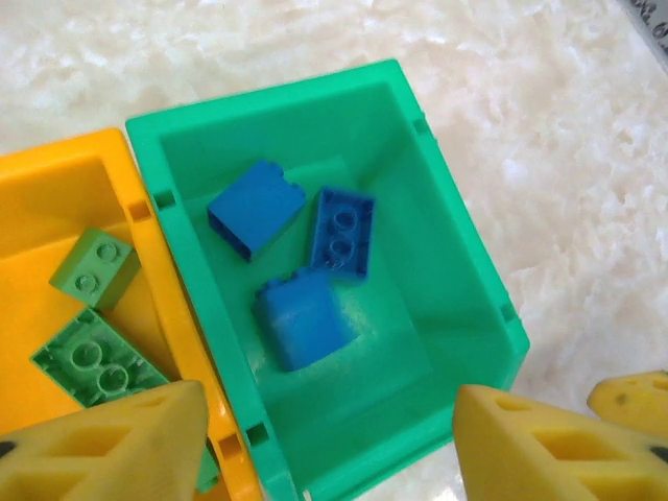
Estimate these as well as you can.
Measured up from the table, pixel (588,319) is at 0 mm.
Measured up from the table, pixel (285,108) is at 77 mm.
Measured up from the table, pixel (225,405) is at 79 mm.
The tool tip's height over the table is 135 mm.
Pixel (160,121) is 80 mm above the table.
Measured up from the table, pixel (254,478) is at 80 mm.
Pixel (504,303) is 78 mm above the table.
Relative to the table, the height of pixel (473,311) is 64 mm.
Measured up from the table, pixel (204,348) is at 76 mm.
